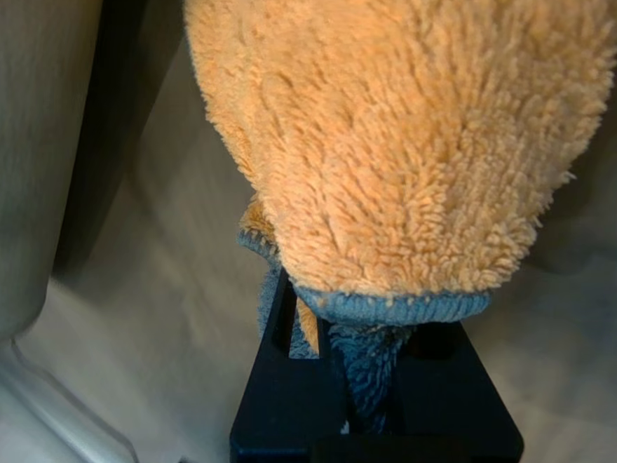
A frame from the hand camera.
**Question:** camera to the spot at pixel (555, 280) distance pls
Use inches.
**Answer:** 4.8 in

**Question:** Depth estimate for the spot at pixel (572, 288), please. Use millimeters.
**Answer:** 120 mm

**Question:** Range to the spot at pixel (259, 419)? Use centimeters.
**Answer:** 7.4 cm

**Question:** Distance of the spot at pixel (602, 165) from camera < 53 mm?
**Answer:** no

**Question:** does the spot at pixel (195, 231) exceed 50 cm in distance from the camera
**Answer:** no

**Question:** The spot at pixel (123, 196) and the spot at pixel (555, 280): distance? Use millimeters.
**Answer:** 198 mm

